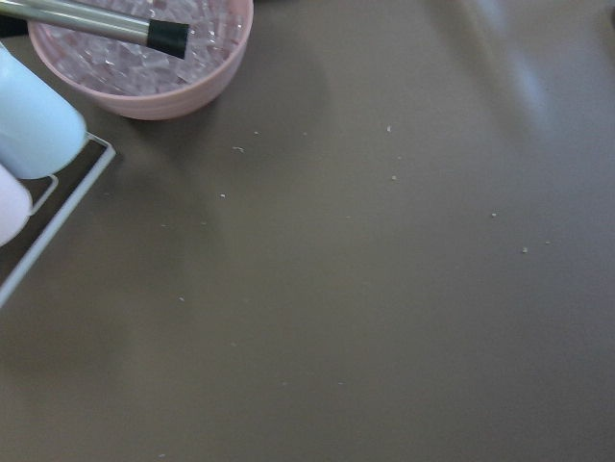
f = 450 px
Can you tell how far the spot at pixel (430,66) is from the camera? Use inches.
20.7 inches

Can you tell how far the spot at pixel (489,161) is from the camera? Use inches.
19.5 inches

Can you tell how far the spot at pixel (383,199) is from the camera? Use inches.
18.5 inches

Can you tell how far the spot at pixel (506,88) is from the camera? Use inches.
20.7 inches

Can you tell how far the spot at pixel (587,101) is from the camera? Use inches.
20.9 inches

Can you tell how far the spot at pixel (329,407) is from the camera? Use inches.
15.9 inches

